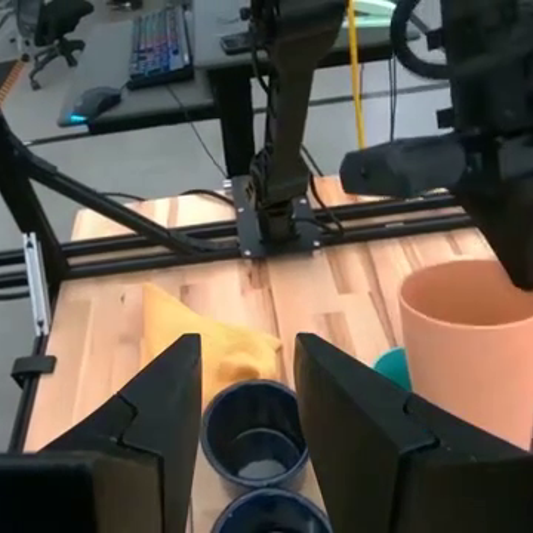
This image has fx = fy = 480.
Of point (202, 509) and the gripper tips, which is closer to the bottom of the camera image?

point (202, 509)

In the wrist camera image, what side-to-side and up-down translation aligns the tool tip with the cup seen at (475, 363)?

13.2 centimeters to the right / 8.1 centimeters down

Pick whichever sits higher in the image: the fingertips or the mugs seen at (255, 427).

the fingertips

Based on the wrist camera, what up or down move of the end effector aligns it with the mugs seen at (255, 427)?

27.7 centimeters down

